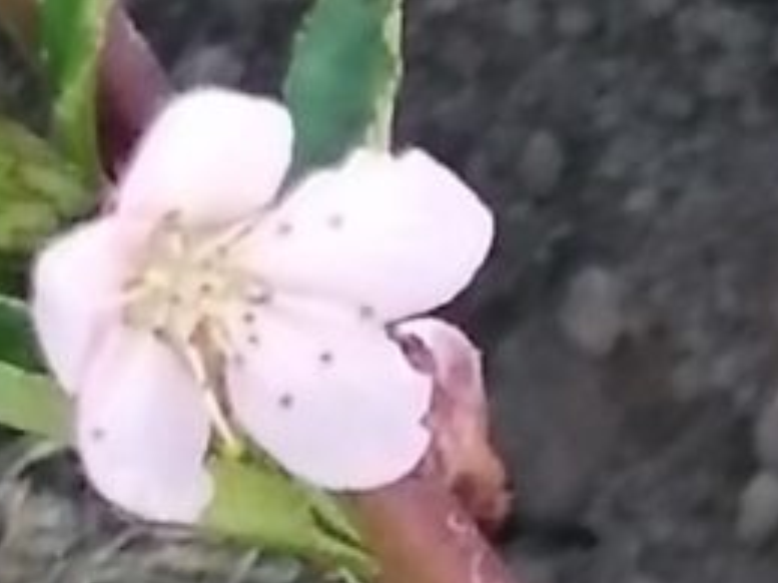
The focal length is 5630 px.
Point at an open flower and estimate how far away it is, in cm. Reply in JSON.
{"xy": [247, 305], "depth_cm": 35.2}
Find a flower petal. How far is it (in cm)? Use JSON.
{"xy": [373, 235], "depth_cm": 36.2}
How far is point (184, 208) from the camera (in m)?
0.350
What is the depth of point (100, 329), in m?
0.348
